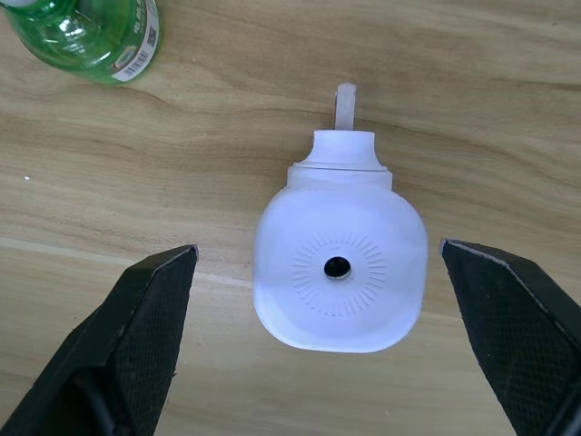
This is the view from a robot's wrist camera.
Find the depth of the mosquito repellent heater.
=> Approximately 100 millimetres
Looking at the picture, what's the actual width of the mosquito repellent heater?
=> Approximately 45 millimetres
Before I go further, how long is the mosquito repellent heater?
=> Approximately 90 millimetres
